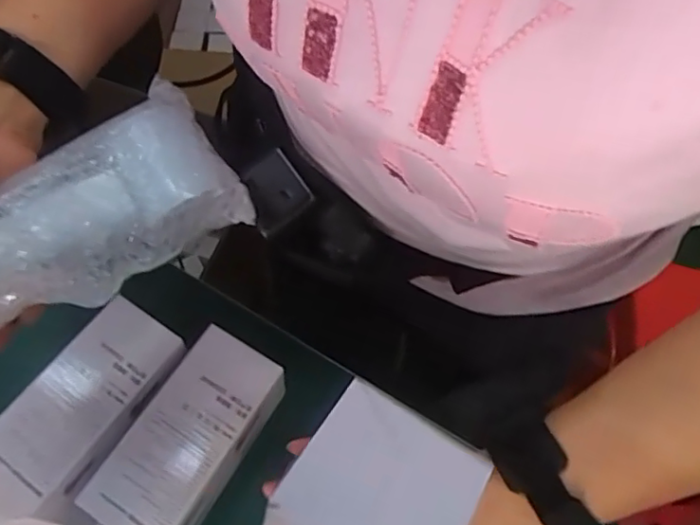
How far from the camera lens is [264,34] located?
0.716ft

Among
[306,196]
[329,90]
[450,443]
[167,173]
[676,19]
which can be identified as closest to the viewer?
[676,19]

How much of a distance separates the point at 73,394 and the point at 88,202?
0.694ft

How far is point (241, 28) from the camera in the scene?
0.225 m

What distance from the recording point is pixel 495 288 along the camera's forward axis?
44.0 centimetres

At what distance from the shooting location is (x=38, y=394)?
0.426 meters

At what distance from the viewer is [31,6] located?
31.7cm

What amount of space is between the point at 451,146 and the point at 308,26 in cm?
6.6

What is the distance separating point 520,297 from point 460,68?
287 mm

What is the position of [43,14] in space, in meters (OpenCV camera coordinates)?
(-0.174, -0.141, 0.317)

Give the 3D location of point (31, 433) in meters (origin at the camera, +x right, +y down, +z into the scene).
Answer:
(-0.233, 0.125, 0.414)

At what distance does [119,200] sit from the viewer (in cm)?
29.2

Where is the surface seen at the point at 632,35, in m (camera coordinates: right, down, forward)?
(0.070, -0.057, 0.153)

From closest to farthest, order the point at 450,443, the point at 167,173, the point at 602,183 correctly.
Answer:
the point at 602,183
the point at 450,443
the point at 167,173

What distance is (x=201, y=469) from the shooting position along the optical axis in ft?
1.379

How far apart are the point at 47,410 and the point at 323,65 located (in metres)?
0.352

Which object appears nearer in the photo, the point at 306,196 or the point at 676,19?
the point at 676,19

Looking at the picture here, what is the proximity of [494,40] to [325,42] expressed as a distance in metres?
0.060

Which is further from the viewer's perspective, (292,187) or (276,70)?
(292,187)

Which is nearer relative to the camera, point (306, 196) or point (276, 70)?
point (276, 70)

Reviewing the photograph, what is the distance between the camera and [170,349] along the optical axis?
0.459 m

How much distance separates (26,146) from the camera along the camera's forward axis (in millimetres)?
307

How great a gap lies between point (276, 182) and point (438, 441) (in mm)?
214
